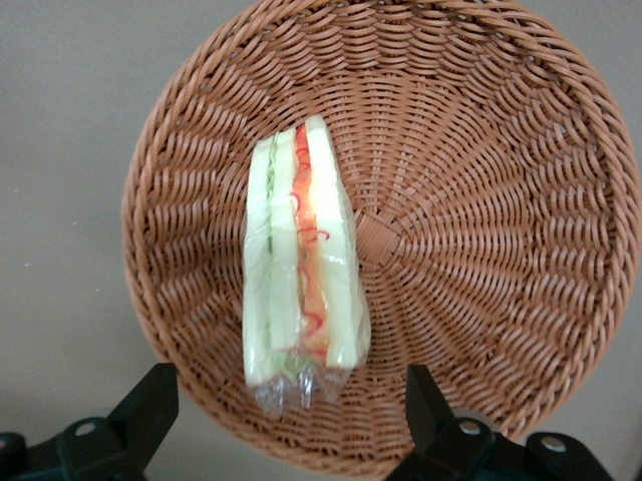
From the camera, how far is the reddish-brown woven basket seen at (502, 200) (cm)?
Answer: approximately 25.2 cm
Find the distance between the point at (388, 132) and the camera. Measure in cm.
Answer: approximately 24.8 cm
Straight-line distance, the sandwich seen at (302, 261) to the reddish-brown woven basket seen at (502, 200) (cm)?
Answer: approximately 15.3 cm
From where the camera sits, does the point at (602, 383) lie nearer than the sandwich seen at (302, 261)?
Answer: nope
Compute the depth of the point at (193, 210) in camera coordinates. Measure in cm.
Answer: approximately 25.0 cm
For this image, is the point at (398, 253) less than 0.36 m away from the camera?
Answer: yep
